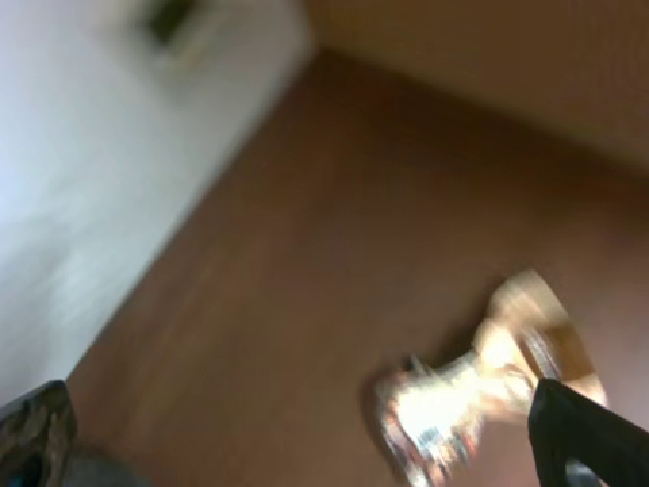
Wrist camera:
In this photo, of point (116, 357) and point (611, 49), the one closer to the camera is point (611, 49).
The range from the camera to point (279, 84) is 64.7 centimeters.
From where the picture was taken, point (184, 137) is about 54.5 centimeters away.
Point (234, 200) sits 60.3 centimeters from the camera.
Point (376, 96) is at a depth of 60.0 centimeters.
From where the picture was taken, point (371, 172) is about 56.7 centimeters away.
